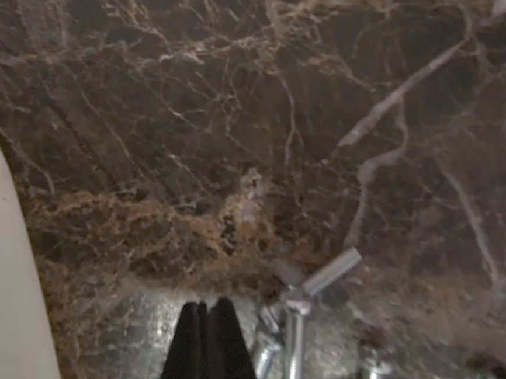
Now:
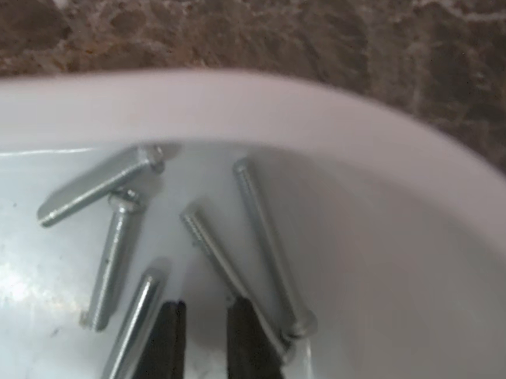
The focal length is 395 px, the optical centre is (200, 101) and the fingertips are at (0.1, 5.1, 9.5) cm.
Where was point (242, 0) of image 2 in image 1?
out of view
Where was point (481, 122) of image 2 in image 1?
[120, 43]
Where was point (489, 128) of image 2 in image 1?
[128, 46]
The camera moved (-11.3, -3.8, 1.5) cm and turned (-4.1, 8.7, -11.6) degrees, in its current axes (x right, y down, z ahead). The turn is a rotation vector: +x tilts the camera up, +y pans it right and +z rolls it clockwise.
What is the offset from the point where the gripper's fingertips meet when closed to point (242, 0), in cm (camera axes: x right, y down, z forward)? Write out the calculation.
Same point in image 1: out of view, so can't triangulate
Estimated depth ~ 9.9 cm
Right of the camera = (x - centre x) * depth / focal length = (242 - 200) * 9.9 / 395 = 1.1 cm
Down from the camera = (y - centre y) * depth / focal length = (0 - 101) * 9.9 / 395 = -2.5 cm
Offset = (right, down, depth) - fingertips = (1.1, -2.5, 9.9) - (0.1, 5.1, 9.5) = (1.0, -7.6, 0.4) cm
Is that point where the fingertips would close? no
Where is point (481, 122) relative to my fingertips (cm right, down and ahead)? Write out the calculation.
Same point in image 1: (120, 43)
Lens distortion: small
Without the rotation = (120, 43) rotated by (4.1, -8.7, 11.6) degrees = (71, -11)
Parallax in x = 71 - 481 = -410 px
Pixels from centre = 71 - 200 = -129 px
Depth = (focal length * move right - pixels from centre * move ahead) / parallax = (395 * (-11.3) - (-129) * 1.5) / (-410) = (-4463.5 - (-193.5)) / (-410) = -4270 / (-410) = 10.4 cm
Right of the camera = (x - centre x) * depth / focal length = (481 - 200) * 10.4 / 395 = 7.4 cm
Down from the camera = (y - centre y) * depth / focal length = (122 - 101) * 10.4 / 395 = 0.6 cm
Offset = (right, down, depth) - fingertips = (7.4, 0.6, 10.4) - (0.1, 5.1, 9.5) = (7.3, -4.5, 0.9) cm
Is that point where the fingertips would close? no
